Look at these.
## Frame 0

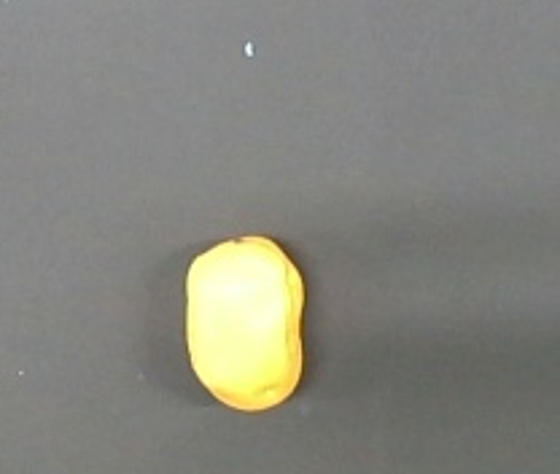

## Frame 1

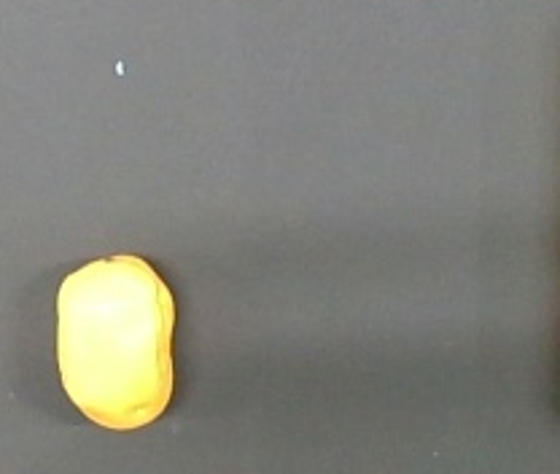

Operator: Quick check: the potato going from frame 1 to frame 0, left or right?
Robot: right
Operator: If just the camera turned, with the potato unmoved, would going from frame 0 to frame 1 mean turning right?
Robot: yes
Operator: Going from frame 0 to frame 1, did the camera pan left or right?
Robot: right
